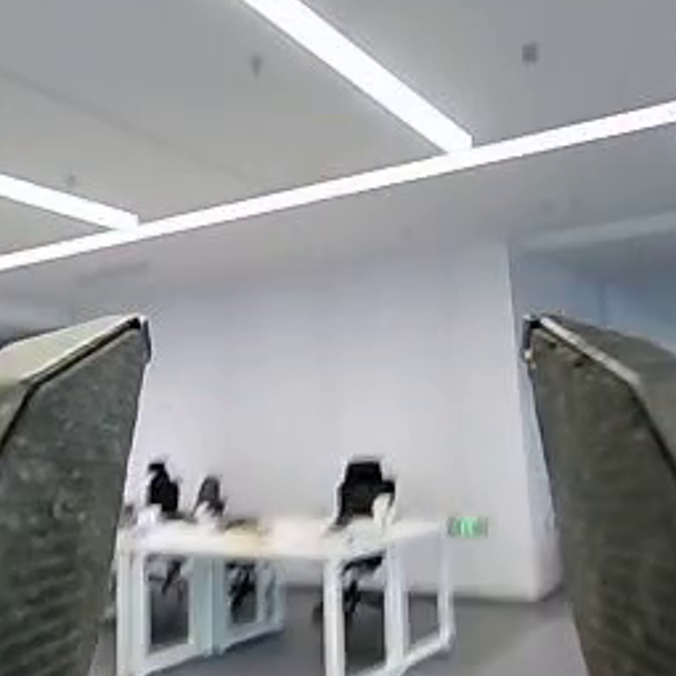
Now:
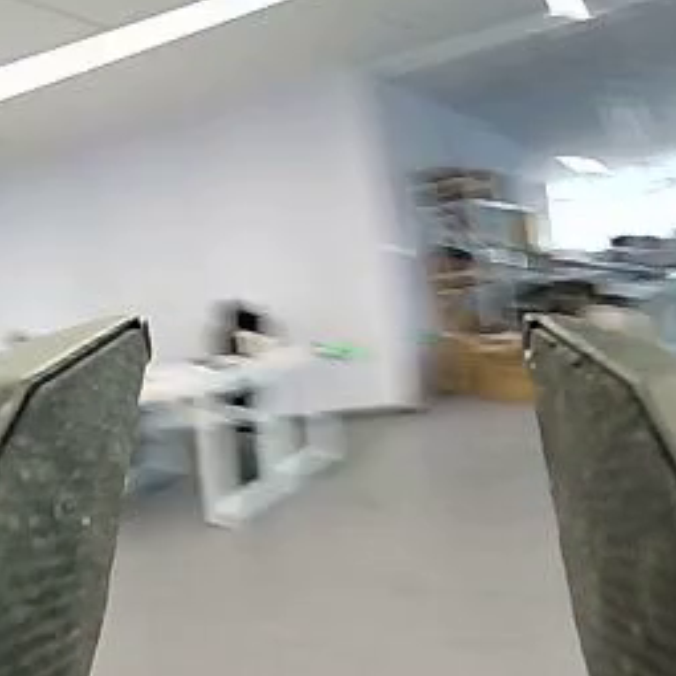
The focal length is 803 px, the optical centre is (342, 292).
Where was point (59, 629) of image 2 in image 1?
on the gripper
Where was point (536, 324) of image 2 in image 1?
on the gripper
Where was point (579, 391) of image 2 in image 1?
on the gripper
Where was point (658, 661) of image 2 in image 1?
on the gripper
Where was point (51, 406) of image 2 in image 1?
on the gripper
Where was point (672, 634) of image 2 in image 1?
on the gripper
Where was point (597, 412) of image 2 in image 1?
on the gripper
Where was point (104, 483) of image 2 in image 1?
on the gripper
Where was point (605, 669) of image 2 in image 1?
on the gripper
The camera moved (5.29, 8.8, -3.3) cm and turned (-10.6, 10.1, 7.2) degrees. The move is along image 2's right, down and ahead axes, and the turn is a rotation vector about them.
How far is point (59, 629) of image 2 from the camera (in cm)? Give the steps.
Same point in image 1: it moves with the camera, so can't triangulate
Depth: about 7.2 cm
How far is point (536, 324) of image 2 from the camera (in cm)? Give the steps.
Same point in image 1: it moves with the camera, so can't triangulate
Depth: about 9.5 cm
